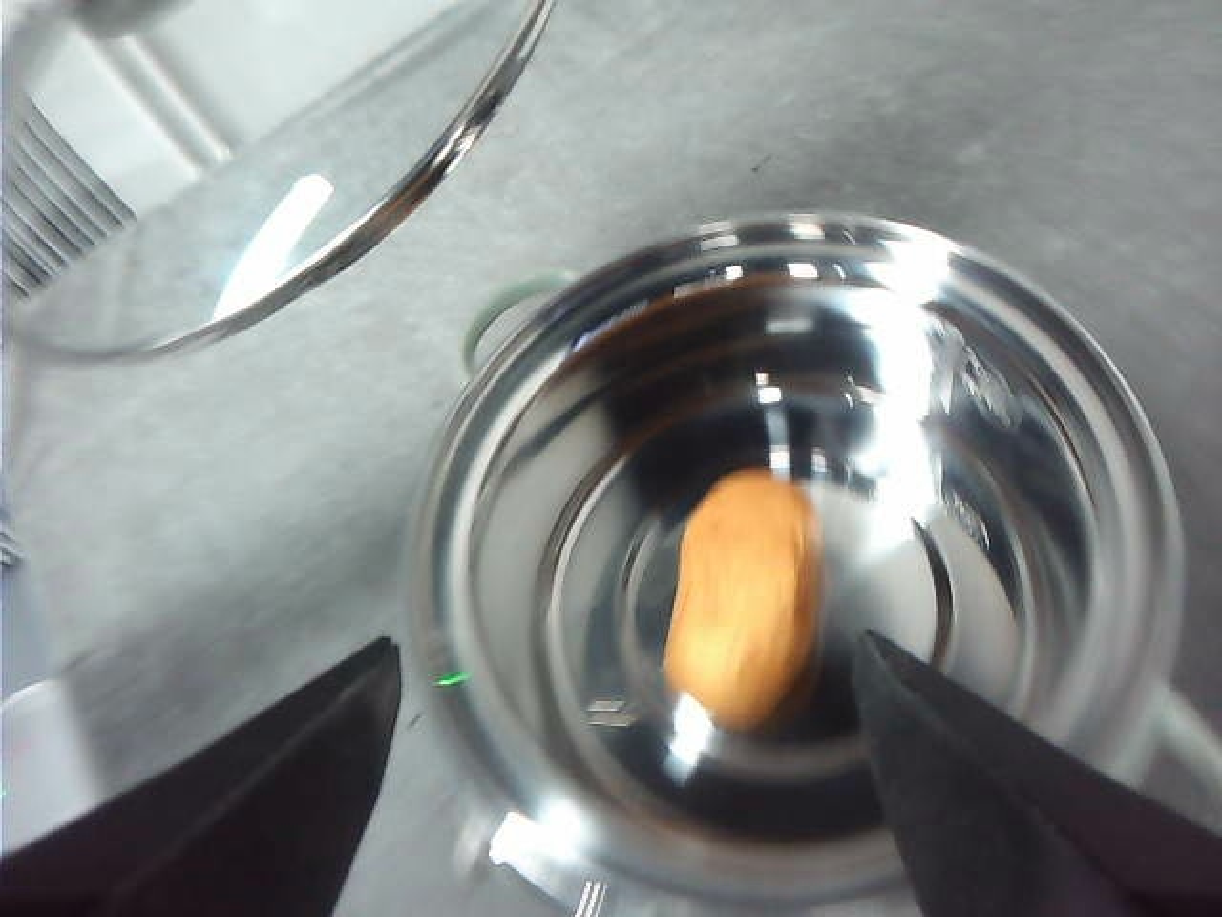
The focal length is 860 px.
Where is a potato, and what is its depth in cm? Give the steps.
Position in the image: (739, 639)
Edge pixels: (727, 726), (764, 471)
Apparent size = √((764 − 727)² + (726 − 471)²) = 258 px
Physical size ≈ 9.3 cm
Depth = focal length × physical size / apparent size = 860 × 9.3 / 258 = 31.0 cm
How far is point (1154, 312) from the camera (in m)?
0.426
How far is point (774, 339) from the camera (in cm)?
35.9
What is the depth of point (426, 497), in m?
0.316
